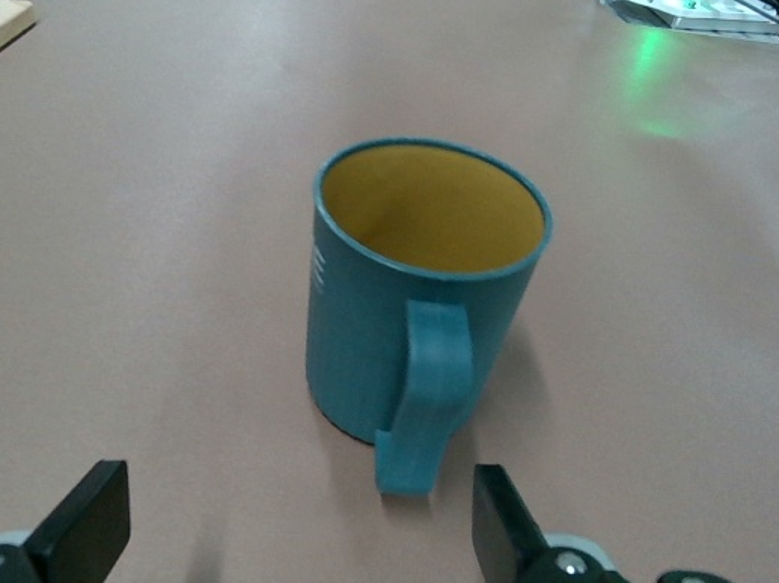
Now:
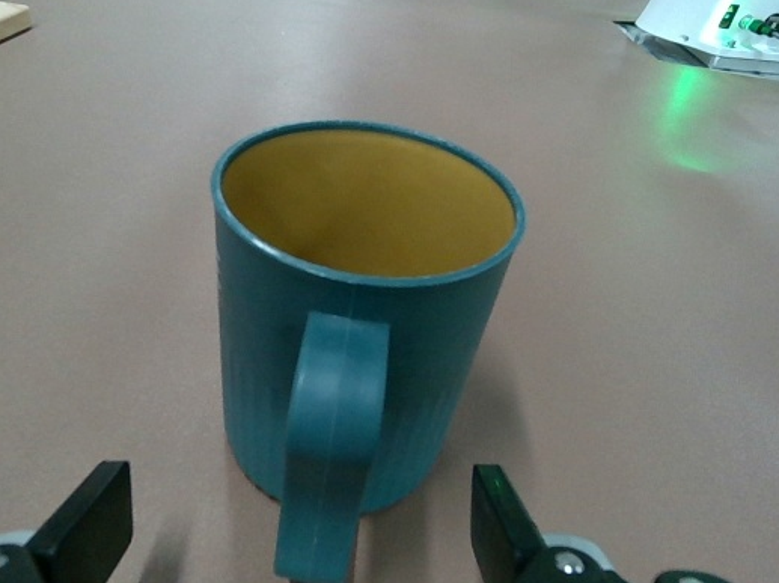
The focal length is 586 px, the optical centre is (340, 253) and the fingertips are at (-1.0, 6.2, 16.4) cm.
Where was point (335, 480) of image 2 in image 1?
[436, 417]
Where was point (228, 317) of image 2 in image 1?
[329, 304]
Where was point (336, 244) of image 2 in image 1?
[396, 236]
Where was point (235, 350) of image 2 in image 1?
[335, 329]
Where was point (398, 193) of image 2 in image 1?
[442, 193]
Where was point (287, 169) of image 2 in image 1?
[356, 179]
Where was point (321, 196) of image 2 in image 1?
[379, 198]
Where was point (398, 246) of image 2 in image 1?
[447, 238]
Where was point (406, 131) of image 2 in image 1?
[449, 145]
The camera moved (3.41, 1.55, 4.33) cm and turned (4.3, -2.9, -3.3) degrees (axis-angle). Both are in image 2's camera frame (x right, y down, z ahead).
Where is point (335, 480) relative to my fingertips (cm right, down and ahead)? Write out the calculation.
Match in image 1: (436, 417)
Lens distortion: small
With the camera's turn undone = (436, 417) rotated by (-4.3, 2.9, 3.3) degrees = (458, 474)
Disparity in x = 458 - 335 = 123 px
Pixels from centre = 458 - 340 = 118 px
Depth = (focal length × move right - pixels from centre × move ahead) / disparity = (586 × 3.41 - 118 × 4.33) / 123 = (1998.26 - 510.94) / 123 = 1487.32 / 123 = 12.1 cm
Right of the camera = (x - centre x) × depth / focal length = (335 - 340) × 12.1 / 586 = -0.1 cm
Down from the camera = (y - centre y) × depth / focal length = (480 - 253) × 12.1 / 586 = 4.7 cm
Offset = (right, down, depth) - fingertips = (-0.1, 4.7, 12.1) - (-1.0, 6.2, 16.4) = (0.9, -1.5, -4.3) cm
Would the fingertips close on that exact spot? no
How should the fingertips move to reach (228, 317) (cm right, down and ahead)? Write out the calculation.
Match in image 1: (329, 304)
Lens distortion: small
With the camera's turn undone = (329, 304) rotated by (-4.3, 2.9, 3.3) degrees = (354, 349)
Disparity in x = 354 - 228 = 126 px
Pixels from centre = 354 - 340 = 14 px
Depth = (focal length × move right - pixels from centre × move ahead) / disparity = (586 × 3.41 - 14 × 4.33) / 126 = (1998.26 - 60.62) / 126 = 1937.64 / 126 = 15.4 cm
Right of the camera = (x - centre x) × depth / focal length = (228 - 340) × 15.4 / 586 = -2.9 cm
Down from the camera = (y - centre y) × depth / focal length = (317 - 253) × 15.4 / 586 = 1.7 cm
Offset = (right, down, depth) - fingertips = (-2.9, 1.7, 15.4) - (-1.0, 6.2, 16.4) = (-1.9, -4.5, -1.0) cm
Would the fingertips close on that exact spot? no
